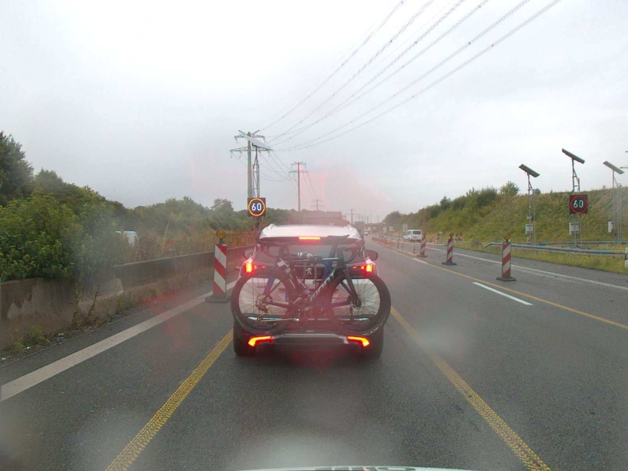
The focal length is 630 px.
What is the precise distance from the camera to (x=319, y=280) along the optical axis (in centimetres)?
707

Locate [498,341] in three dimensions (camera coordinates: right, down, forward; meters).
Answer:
(2.62, 1.44, 8.96)

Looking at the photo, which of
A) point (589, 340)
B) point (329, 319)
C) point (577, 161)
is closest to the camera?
point (329, 319)

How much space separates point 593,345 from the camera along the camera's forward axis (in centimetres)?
851

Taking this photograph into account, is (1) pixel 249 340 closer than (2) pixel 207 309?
Yes

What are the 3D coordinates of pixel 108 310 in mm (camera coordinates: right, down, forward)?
(-3545, 1232, 11049)

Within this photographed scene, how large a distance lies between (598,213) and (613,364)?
68.8 m

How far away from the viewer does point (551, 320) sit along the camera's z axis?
35.7 feet

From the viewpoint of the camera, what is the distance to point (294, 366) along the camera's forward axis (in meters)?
6.32

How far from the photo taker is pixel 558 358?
7604 millimetres

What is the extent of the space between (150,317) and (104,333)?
1.60 meters

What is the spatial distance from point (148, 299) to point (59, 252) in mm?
4015

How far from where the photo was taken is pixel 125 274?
40.5 feet

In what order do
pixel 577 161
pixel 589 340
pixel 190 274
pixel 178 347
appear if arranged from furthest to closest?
1. pixel 577 161
2. pixel 190 274
3. pixel 589 340
4. pixel 178 347

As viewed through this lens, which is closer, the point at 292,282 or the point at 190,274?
the point at 292,282

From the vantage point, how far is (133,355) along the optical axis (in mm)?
7768

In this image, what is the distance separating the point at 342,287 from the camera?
7.12 m

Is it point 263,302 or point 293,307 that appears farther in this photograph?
point 293,307

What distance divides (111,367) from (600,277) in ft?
62.1

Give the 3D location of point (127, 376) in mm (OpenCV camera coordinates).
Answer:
(-1935, 1399, 6653)

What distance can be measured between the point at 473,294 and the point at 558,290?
281 cm

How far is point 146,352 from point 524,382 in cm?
455

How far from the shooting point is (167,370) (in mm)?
6961
